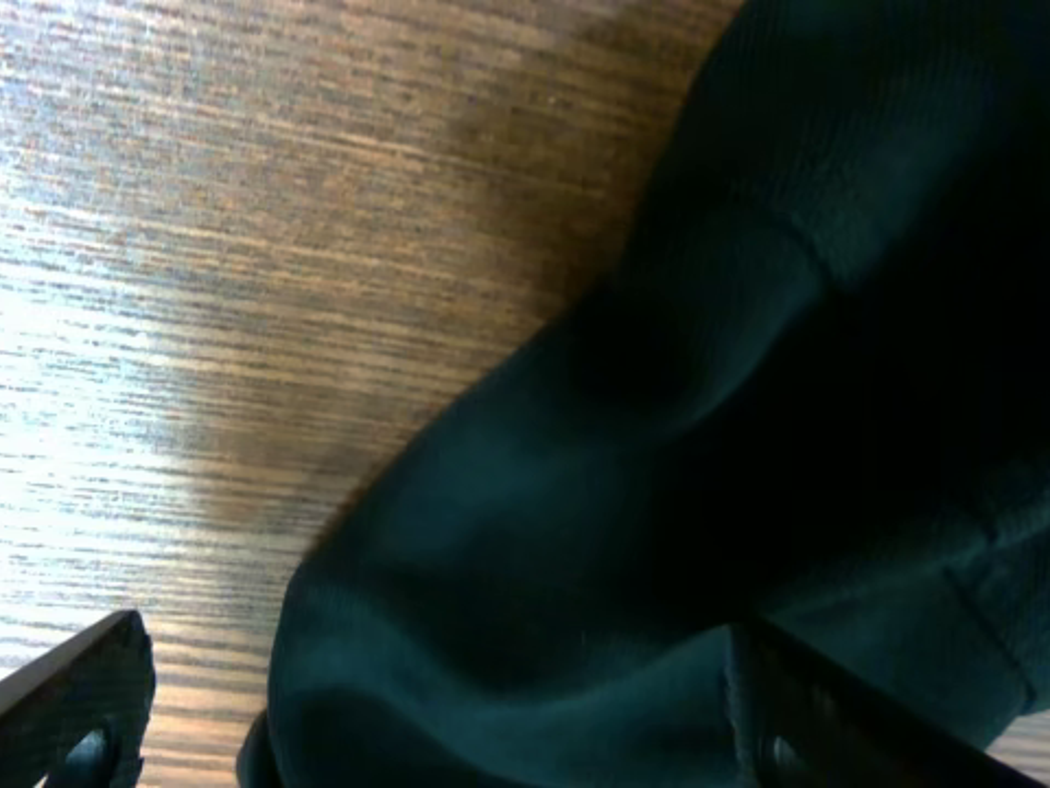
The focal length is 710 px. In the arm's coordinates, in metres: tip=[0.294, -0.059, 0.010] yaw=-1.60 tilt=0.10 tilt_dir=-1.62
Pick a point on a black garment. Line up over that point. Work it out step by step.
Black garment: at (808, 438)
Where the gripper would land: (430, 587)
Error right in the image ~ 0.052 m
Error up in the image ~ 0.025 m
Image right, in the arm's axes = (cos(yaw), sin(yaw)) = (cos(-1.60), sin(-1.60)) = (-0.029, -1.000)
Image up, in the arm's axes = (-sin(yaw), cos(yaw)) = (1.000, -0.029)
Move = error right * image right + error up * image up = 0.052 * (-0.029, -1.000) + 0.025 * (1.000, -0.029) = (0.023, -0.053) m
Goal = tip + move = (0.294, -0.059) + (0.023, -0.053) = (0.317, -0.112) m
Length of the move = sqrt(0.023**2 + (-0.053)**2) = 0.058 m
Already lined up (within 0.02 m)? 0.058 >= 0.02, so no
